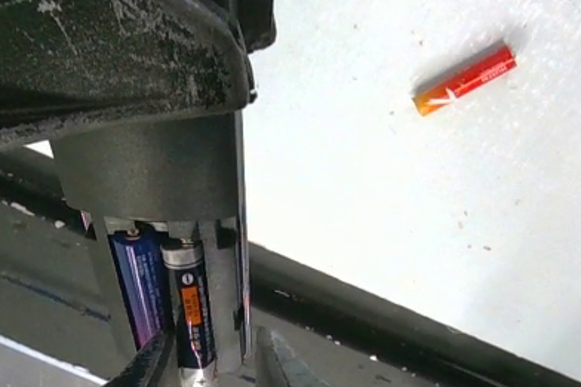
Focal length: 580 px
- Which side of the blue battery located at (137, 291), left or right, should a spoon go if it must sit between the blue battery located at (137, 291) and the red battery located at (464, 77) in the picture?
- Right
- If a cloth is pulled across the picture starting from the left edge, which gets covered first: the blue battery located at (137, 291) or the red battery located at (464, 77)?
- The blue battery
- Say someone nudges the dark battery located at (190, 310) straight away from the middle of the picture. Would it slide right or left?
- Left
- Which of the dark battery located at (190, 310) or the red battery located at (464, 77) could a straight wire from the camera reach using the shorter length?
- The dark battery
